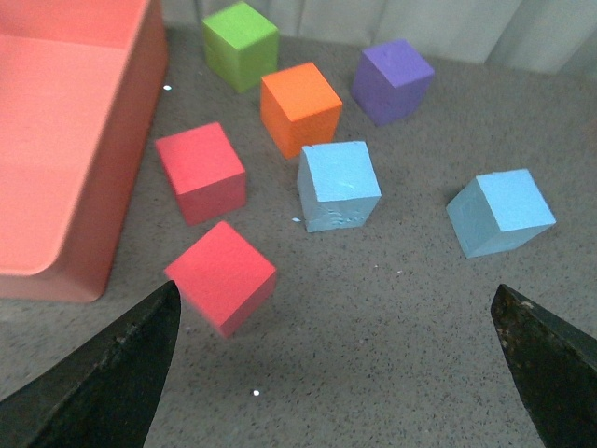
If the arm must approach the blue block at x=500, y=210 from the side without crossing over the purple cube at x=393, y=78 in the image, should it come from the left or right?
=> right
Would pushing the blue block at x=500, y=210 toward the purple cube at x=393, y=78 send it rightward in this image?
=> no
